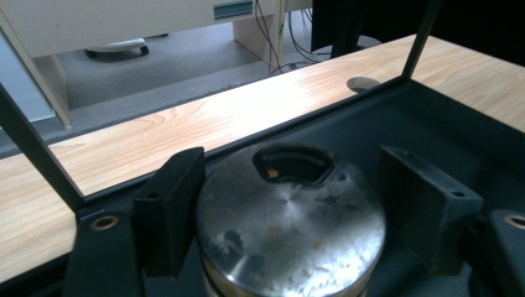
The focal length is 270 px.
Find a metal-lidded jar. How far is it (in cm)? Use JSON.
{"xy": [290, 218], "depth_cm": 7.1}
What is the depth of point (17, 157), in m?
0.28
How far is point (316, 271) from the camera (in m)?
0.06
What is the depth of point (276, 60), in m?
1.76
